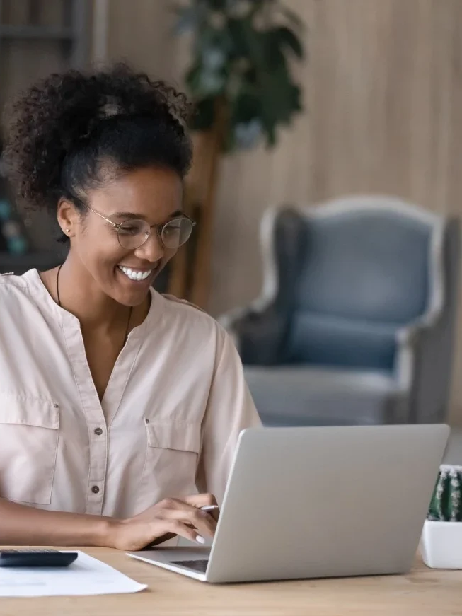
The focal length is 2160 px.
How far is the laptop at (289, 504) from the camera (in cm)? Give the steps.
Edges: (129, 554), (416, 548)
Real span ≈ 32.2 cm
Apparent span = √((416 − 129)² + (554 − 548)²) = 287 px
Distance = focal length × real span ÷ apparent span = 2160 × 32.2 ÷ 287 = 242.3 cm
